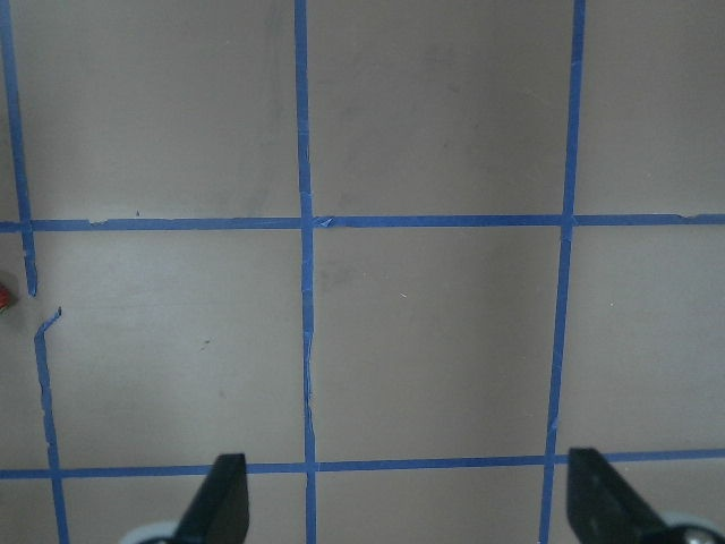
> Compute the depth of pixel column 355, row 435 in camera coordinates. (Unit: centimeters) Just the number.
50.5
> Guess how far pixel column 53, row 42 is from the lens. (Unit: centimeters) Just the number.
42.5
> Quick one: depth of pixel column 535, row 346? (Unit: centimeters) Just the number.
49.6
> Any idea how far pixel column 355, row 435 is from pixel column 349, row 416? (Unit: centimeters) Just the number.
2.1
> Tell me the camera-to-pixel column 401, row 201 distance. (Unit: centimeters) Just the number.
46.4
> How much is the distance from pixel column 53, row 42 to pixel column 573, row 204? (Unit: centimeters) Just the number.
46.0
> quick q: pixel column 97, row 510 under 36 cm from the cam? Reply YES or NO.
NO
